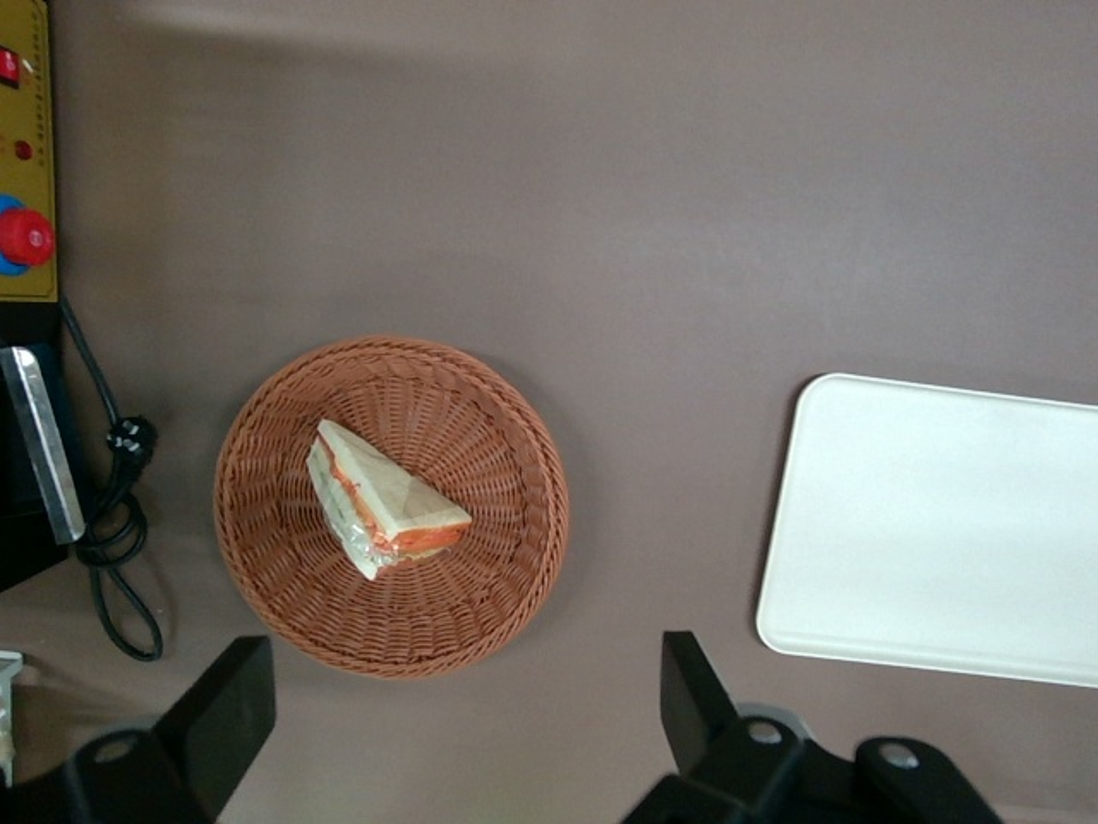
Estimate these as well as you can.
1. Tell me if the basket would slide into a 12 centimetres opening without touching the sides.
No.
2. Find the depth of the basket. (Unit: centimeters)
About 59.0 centimetres.
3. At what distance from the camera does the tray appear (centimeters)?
About 61.1 centimetres.
